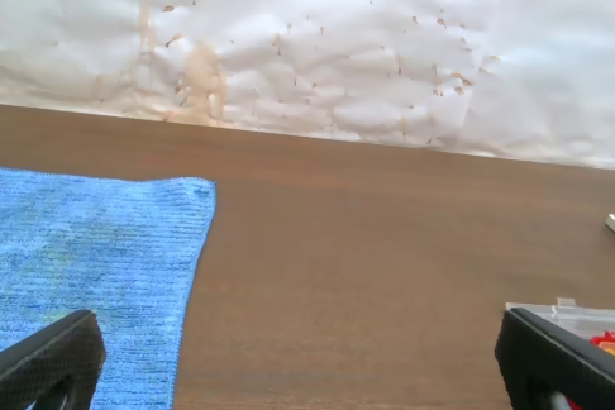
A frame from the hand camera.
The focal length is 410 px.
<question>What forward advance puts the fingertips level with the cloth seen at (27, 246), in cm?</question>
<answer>Approx. 20.3 centimetres.</answer>
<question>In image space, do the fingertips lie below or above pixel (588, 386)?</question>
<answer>In the picture, the fingertips are above pixel (588, 386).</answer>
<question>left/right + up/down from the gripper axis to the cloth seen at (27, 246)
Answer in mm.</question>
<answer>Go 240 millimetres left and 130 millimetres down.</answer>
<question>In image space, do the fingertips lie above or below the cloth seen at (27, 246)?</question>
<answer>In the picture, the fingertips are below the cloth seen at (27, 246).</answer>
